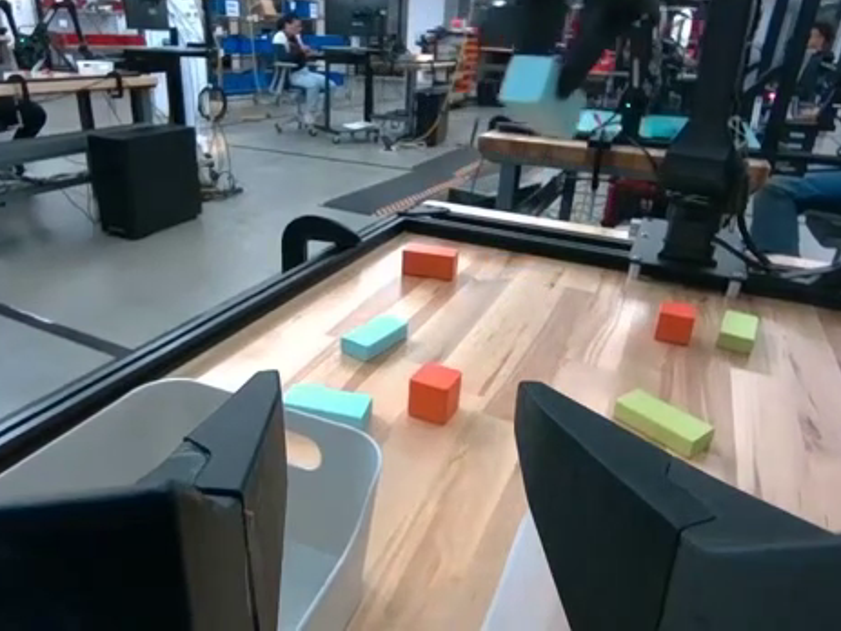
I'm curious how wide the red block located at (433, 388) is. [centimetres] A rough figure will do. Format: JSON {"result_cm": 4}
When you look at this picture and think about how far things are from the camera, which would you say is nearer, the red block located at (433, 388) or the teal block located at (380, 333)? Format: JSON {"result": "red block"}
